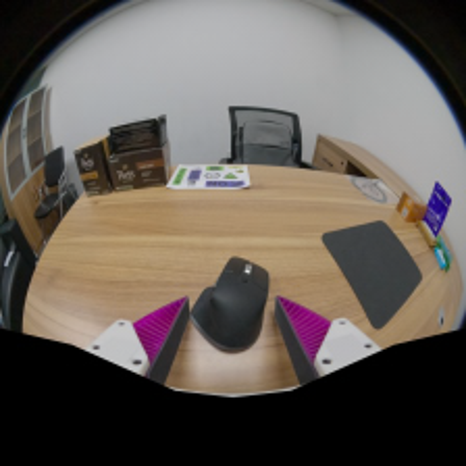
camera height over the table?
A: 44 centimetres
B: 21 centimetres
B
